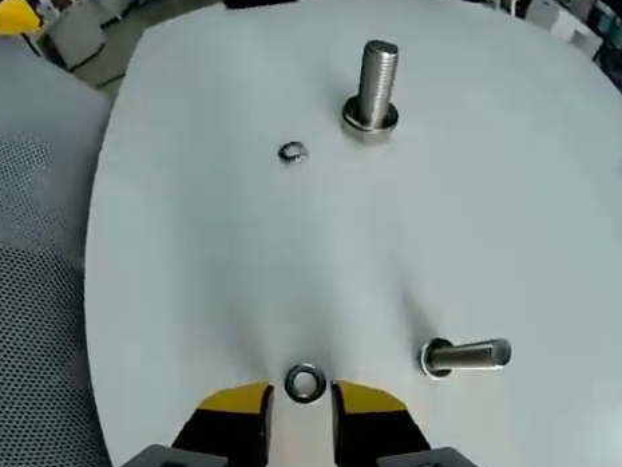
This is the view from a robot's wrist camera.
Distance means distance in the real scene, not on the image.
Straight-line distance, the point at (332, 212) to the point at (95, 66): 337cm.
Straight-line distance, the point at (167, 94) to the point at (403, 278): 25cm.
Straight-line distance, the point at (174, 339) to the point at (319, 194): 11cm.
